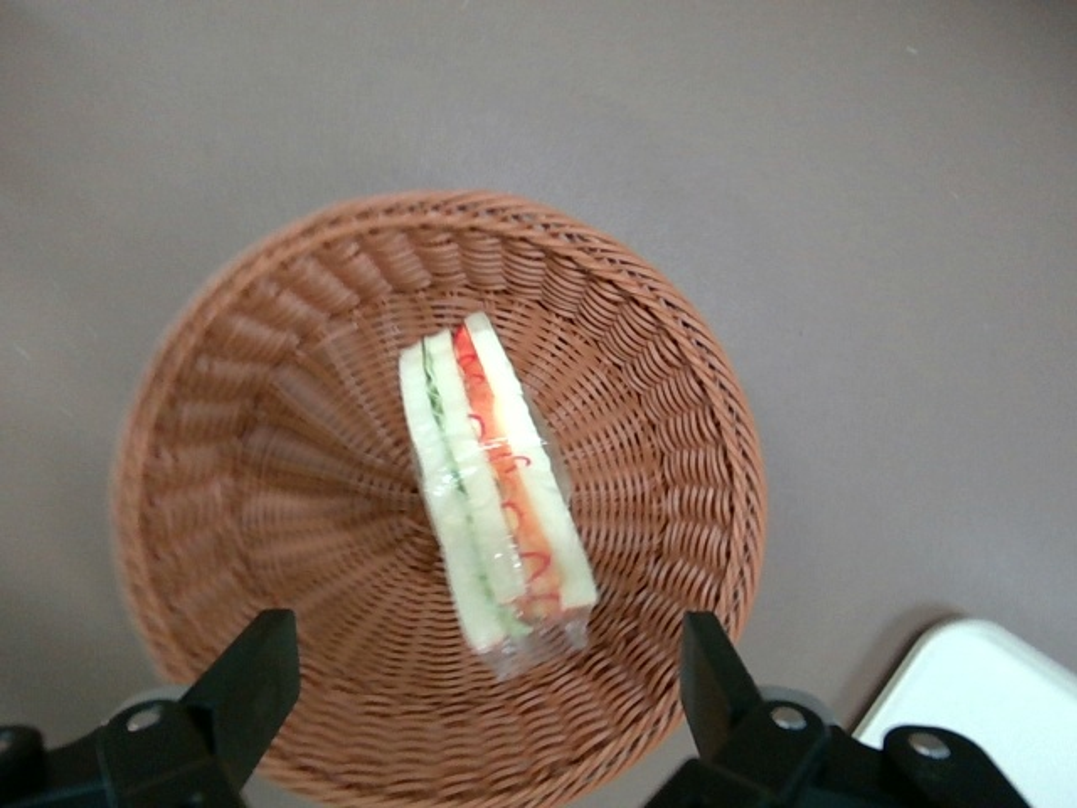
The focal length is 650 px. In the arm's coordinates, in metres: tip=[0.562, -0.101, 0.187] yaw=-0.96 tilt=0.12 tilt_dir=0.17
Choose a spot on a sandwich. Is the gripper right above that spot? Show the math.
Sandwich: at (493, 497)
Where the gripper would land: (498, 553)
Gap right in the picture ≈ -0.002 m
Gap up in the picture ≈ 0.017 m
Picture right, in the arm's axes = (cos(yaw), sin(yaw)) = (cos(-0.96), sin(-0.96)) = (0.574, -0.819)
Picture up, in the arm's axes = (-sin(yaw), cos(yaw)) = (0.819, 0.574)
Move = gap right × picture right + gap up × picture up = -0.002 × (0.574, -0.819) + 0.017 × (0.819, 0.574) = (0.013, 0.011) m
New position = tip + move = (0.562, -0.101) + (0.013, 0.011) = (0.575, -0.090) m
Distance to move = √(0.013² + 0.011²) = 0.017 m
Lined up (within 0.02 m)? 0.017 < 0.02, so yes
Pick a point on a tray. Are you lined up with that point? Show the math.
Tray: at (992, 691)
Where the gripper would land: (498, 553)
Gap right in the picture ≈ 0.277 m
Gap up in the picture ≈ -0.120 m
Picture right, in the arm's axes = (cos(yaw), sin(yaw)) = (cos(-0.96), sin(-0.96)) = (0.574, -0.819)
Picture up, in the arm's axes = (-sin(yaw), cos(yaw)) = (0.819, 0.574)
Move = gap right × picture right + gap up × picture up = 0.277 × (0.574, -0.819) + (-0.120) × (0.819, 0.574) = (0.061, -0.296) m
New position = tip + move = (0.562, -0.101) + (0.061, -0.296) = (0.623, -0.397) m
Distance to move = √(0.061² + (-0.296)²) = 0.302 m
Lined up (within 0.02 m)? 0.302 ≥ 0.02, so no
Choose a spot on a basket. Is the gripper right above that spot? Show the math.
Basket: at (219, 504)
Where the gripper would land: (498, 553)
Gap right in the picture ≈ -0.139 m
Gap up in the picture ≈ 0.000 m
Picture right, in the arm's axes = (cos(yaw), sin(yaw)) = (cos(-0.96), sin(-0.96)) = (0.574, -0.819)
Picture up, in the arm's axes = (-sin(yaw), cos(yaw)) = (0.819, 0.574)
Move = gap right × picture right + gap up × picture up = -0.139 × (0.574, -0.819) + 0.000 × (0.819, 0.574) = (-0.080, 0.114) m
New position = tip + move = (0.562, -0.101) + (-0.080, 0.114) = (0.482, 0.013) m
Distance to move = √((-0.080)² + 0.114²) = 0.139 m
Lined up (within 0.02 m)? 0.139 ≥ 0.02, so no
